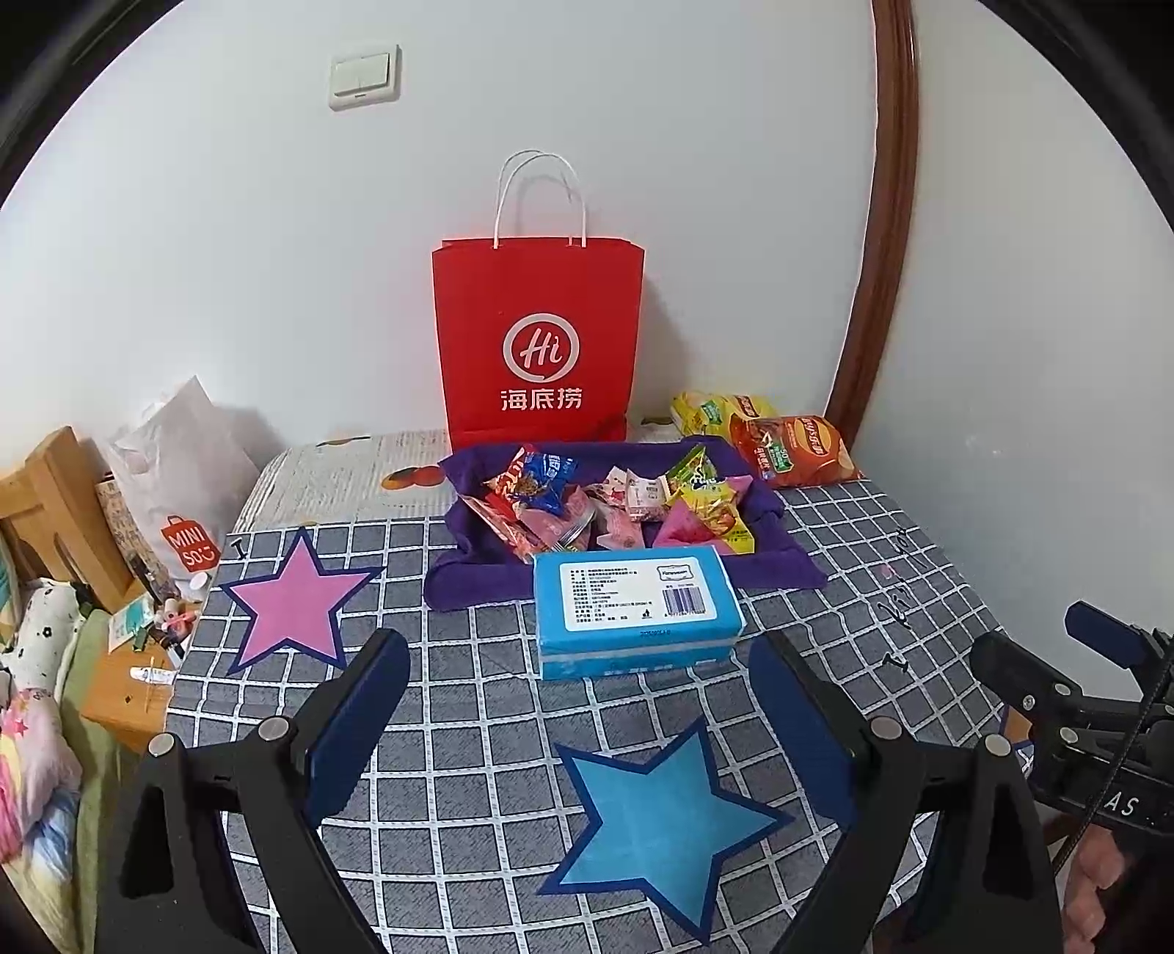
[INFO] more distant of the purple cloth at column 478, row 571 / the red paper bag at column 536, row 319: the red paper bag
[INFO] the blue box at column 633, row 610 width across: 98 millimetres
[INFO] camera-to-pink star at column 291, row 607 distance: 365 millimetres
